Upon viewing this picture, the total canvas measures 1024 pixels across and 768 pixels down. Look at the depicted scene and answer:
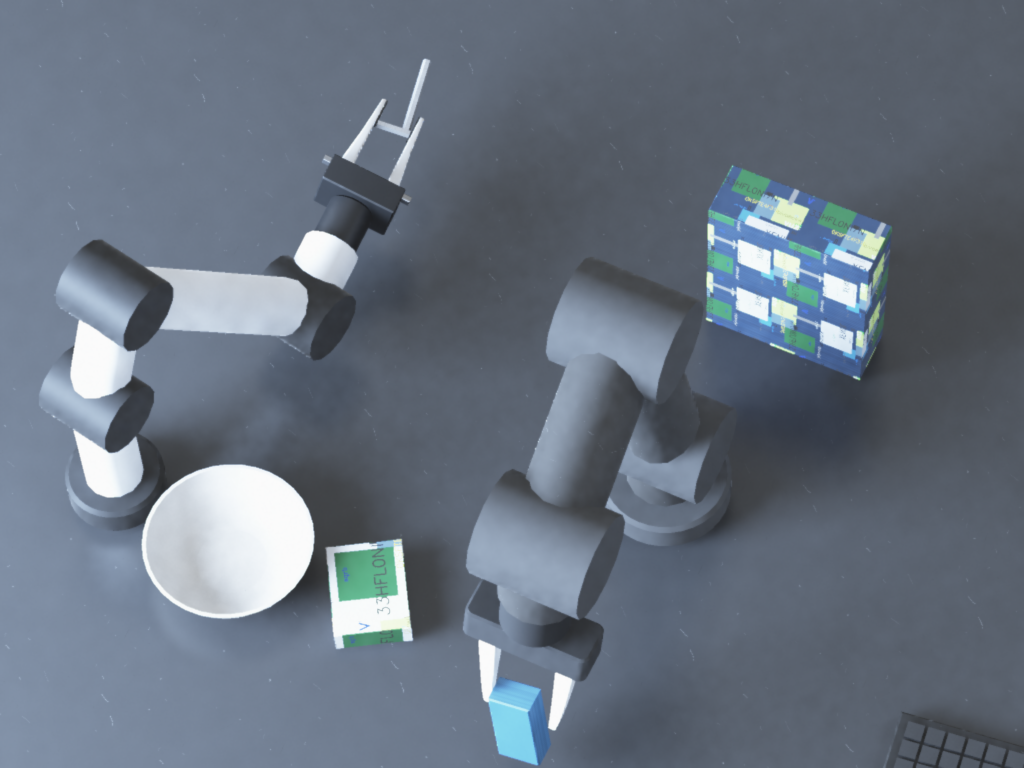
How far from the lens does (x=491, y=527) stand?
3528 millimetres

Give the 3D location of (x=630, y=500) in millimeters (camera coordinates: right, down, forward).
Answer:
(111, 109, 3949)

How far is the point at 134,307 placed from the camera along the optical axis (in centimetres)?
372.7

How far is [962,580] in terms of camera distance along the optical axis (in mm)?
3936

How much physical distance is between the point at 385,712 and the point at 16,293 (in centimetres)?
58.5

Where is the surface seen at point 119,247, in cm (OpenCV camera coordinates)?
(-38.6, -13.4, 414.4)

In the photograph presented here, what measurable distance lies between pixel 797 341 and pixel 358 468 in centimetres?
43.7

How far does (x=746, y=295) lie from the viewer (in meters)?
4.01

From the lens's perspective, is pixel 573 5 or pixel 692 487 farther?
pixel 573 5

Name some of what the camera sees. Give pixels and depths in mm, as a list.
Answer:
- hex key (412, 105): 4110 mm
- block (519, 721): 3769 mm

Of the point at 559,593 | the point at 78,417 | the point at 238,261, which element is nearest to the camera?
the point at 559,593

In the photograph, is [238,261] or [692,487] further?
[238,261]

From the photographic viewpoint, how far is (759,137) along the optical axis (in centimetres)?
418.3

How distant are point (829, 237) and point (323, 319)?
1.587 feet

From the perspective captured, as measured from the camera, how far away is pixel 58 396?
3.83 meters

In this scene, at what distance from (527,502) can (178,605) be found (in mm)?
540

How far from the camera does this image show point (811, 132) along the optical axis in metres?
4.18

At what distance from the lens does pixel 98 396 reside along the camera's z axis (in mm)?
3818
